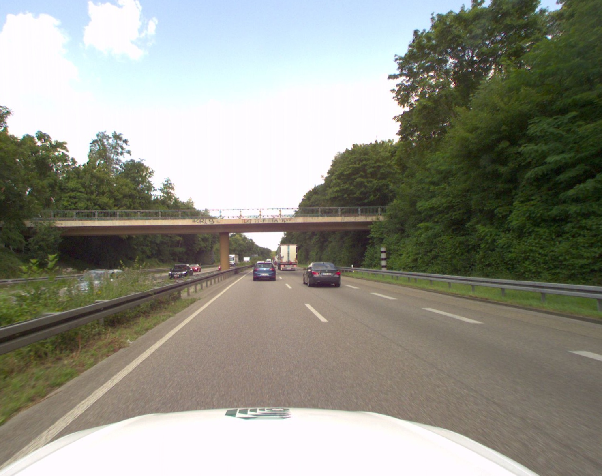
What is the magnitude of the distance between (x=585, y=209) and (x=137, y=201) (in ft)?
169

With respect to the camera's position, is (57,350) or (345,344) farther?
(345,344)

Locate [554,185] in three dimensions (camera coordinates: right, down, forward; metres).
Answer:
(10.37, -2.11, 18.07)

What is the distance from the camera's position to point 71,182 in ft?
144

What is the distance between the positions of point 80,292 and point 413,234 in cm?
2711

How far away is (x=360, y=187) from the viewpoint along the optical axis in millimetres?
52746

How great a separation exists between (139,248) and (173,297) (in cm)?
5146

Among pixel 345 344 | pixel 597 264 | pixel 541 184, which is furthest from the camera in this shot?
pixel 541 184

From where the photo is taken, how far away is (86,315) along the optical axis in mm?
6338

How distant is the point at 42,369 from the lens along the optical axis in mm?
4890

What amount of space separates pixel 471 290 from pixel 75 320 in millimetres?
15514

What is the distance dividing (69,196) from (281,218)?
2530cm

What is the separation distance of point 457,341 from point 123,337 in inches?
249

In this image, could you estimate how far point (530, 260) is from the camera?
1735cm

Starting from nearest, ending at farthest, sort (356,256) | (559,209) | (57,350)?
(57,350)
(559,209)
(356,256)

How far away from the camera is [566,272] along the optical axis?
15381 mm

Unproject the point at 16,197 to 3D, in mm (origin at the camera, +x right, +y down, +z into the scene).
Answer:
(-18115, -2591, 23039)

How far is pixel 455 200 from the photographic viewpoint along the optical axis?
23292 mm

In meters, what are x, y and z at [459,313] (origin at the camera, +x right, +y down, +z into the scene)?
(4.39, 2.16, 11.76)

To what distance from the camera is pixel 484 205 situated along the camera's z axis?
20506 mm

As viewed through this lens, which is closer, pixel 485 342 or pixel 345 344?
pixel 345 344

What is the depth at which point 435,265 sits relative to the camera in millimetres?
25957
